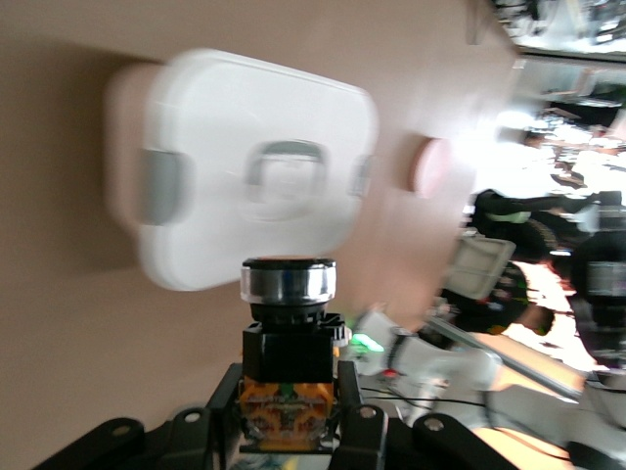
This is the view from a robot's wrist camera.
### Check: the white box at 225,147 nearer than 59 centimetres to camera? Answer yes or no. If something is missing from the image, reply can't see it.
yes

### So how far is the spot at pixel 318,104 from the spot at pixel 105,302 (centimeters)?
~36.8 centimetres

